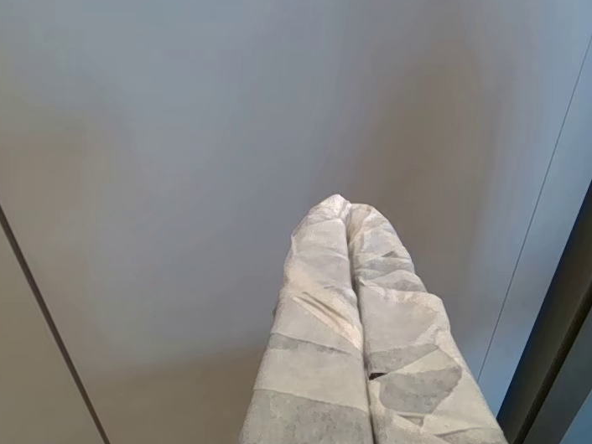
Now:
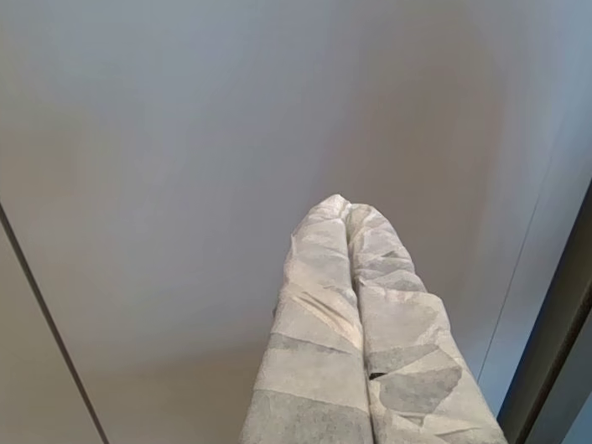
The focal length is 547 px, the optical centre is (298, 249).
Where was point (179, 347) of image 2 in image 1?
[155, 245]
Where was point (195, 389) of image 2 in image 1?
[176, 305]
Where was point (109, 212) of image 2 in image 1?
[56, 38]
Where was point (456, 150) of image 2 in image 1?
out of view
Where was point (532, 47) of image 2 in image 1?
out of view
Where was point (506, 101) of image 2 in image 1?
out of view
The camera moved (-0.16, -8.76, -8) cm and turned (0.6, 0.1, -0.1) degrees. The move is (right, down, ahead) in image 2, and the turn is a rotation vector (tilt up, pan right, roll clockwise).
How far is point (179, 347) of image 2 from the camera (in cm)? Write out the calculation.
Same point in image 1: (155, 245)
Lens distortion: small
With the camera's turn undone = (155, 245) rotated by (-0.6, -0.1, 0.1) degrees = (154, 250)
Disparity in y = 250 - 347 = -97 px
Pixels from centre = 250 - 249 = 1 px
Depth = (focal length × move down - pixels from centre × move ahead) / disparity = (547 × (-8.76) - 1 × (-8)) / (-97) = (-4791.72 - (-8)) / (-97) = -4783.72 / (-97) = 49.3 cm
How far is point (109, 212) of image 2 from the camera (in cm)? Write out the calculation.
Same point in image 1: (56, 38)
Lens distortion: small
With the camera's turn undone = (56, 38) rotated by (-0.6, -0.1, 0.1) degrees = (56, 44)
Disparity in y = 44 - 212 = -168 px
Pixels from centre = 44 - 249 = -205 px
Depth = (focal length × move down - pixels from centre × move ahead) / disparity = (547 × (-8.76) - (-205) × (-8)) / (-168) = (-4791.72 - 1640) / (-168) = -6431.72 / (-168) = 38.3 cm
